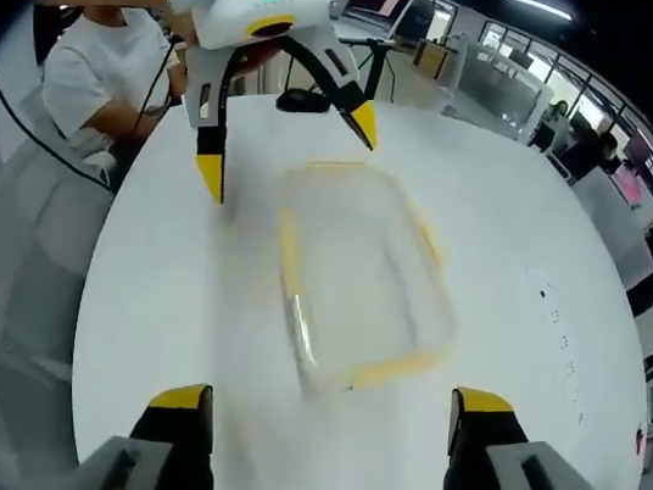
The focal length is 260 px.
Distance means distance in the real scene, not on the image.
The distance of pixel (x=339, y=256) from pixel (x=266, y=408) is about 16 centimeters.
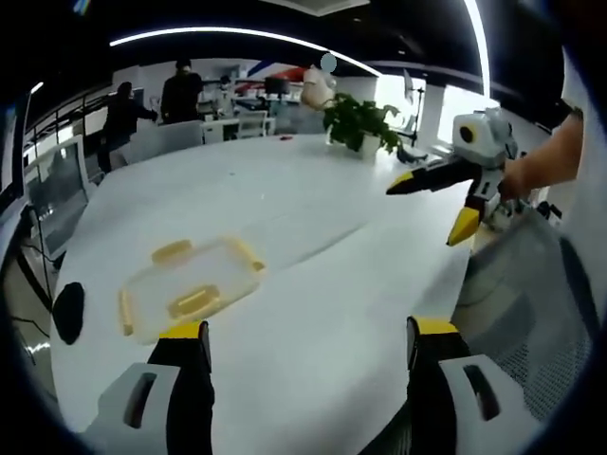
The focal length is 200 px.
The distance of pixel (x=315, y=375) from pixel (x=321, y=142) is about 115 centimeters.
